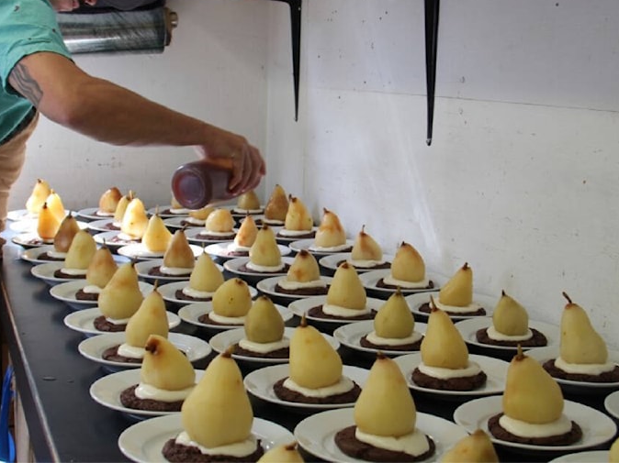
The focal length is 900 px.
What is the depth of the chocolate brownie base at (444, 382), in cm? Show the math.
Endpoints: (410, 377), (486, 381)
Physical size ≈ 11.3 cm
Size in pixels = √((486 − 410)² + (381 − 377)²) = 76 px
Distance from the camera = focal length × physical size / size in pixels = 900 × 11.3 / 76 = 133.8 cm
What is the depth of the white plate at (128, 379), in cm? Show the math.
Endpoints: (95, 381), (196, 381)
Physical size ≈ 14.8 cm
Size in pixels = 196 − 95 = 101 px
Distance from the camera = focal length × physical size / size in pixels = 900 × 14.8 / 101 = 131.9 cm
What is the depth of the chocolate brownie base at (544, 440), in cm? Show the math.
Endpoints: (487, 427), (582, 433)
Physical size ≈ 12.3 cm
Size in pixels = √((582 − 487)² + (433 − 427)²) = 95 px
Distance from the camera = focal length × physical size / size in pixels = 900 × 12.3 / 95 = 116.5 cm
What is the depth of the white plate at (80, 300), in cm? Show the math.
Endpoints: (55, 299), (151, 284)
Physical size ≈ 20.2 cm
Size in pixels = √((151 − 55)² + (299 − 284)²) = 97 px
Distance from the camera = focal length × physical size / size in pixels = 900 × 20.2 / 97 = 187.4 cm
